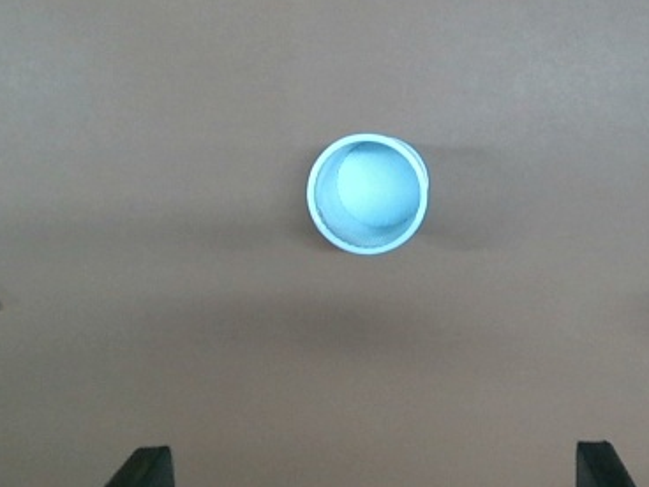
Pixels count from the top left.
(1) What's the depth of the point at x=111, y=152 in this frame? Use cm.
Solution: About 63.6 cm.
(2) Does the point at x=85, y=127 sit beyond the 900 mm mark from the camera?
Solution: No.
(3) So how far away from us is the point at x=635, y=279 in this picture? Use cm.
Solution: About 56.9 cm.
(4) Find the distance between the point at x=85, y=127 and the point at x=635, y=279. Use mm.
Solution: About 506 mm.
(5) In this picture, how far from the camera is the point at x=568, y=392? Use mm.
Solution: About 596 mm.
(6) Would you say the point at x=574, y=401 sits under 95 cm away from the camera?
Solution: Yes.
